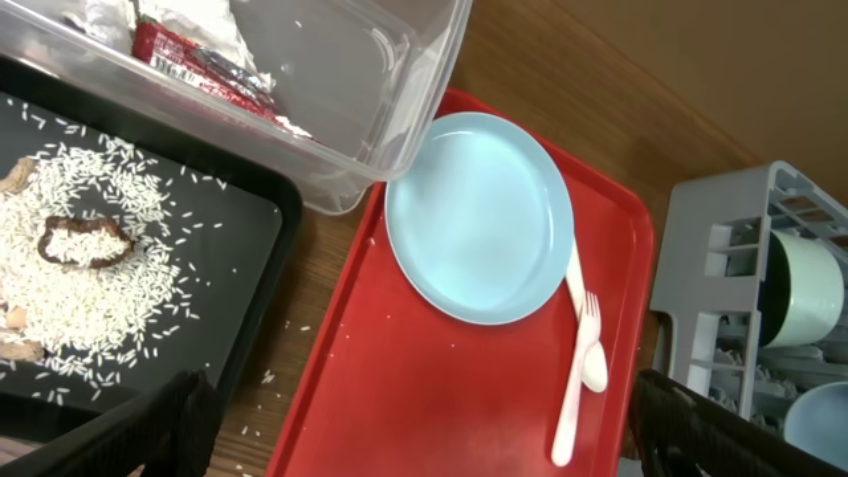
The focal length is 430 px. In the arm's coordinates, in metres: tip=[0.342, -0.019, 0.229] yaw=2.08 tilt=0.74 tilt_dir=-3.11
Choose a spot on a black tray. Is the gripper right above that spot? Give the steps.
Black tray: at (257, 207)
Spot straight below the gripper: (295, 342)
Error right in the image ≈ -0.033 m
Error up in the image ≈ 0.097 m
Image right, in the arm's axes = (cos(yaw), sin(yaw)) = (cos(2.08), sin(2.08)) = (-0.487, 0.873)
Image up, in the arm's axes = (-sin(yaw), cos(yaw)) = (-0.873, -0.487)
Move = error right × image right + error up × image up = -0.033 × (-0.487, 0.873) + 0.097 × (-0.873, -0.487) = (-0.069, -0.076) m
Goal = tip + move = (0.342, -0.019) + (-0.069, -0.076) = (0.273, -0.095) m
Distance to move = √((-0.069)² + (-0.076)²) = 0.103 m
Lined up (within 0.02 m)? 0.103 ≥ 0.02, so no
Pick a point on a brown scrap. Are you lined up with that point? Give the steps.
Brown scrap: at (77, 225)
Spot straight below the gripper: (295, 342)
Error right in the image ≈ -0.131 m
Error up in the image ≈ 0.069 m
Image right, in the arm's axes = (cos(yaw), sin(yaw)) = (cos(2.08), sin(2.08)) = (-0.487, 0.873)
Image up, in the arm's axes = (-sin(yaw), cos(yaw)) = (-0.873, -0.487)
Move = error right × image right + error up × image up = -0.131 × (-0.487, 0.873) + 0.069 × (-0.873, -0.487) = (0.004, -0.148) m
Goal = tip + move = (0.342, -0.019) + (0.004, -0.148) = (0.346, -0.167) m
Distance to move = √(0.004² + (-0.148)²) = 0.148 m
Lined up (within 0.02 m)? 0.148 ≥ 0.02, so no
